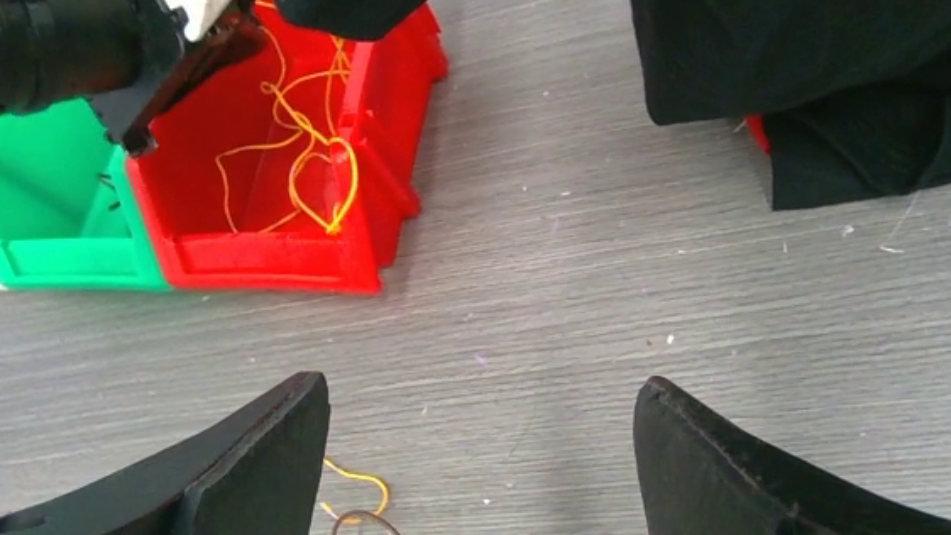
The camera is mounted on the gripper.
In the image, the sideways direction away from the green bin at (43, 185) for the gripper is right.
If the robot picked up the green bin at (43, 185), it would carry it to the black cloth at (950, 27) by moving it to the right in the frame.
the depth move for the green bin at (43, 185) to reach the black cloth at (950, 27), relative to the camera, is closer
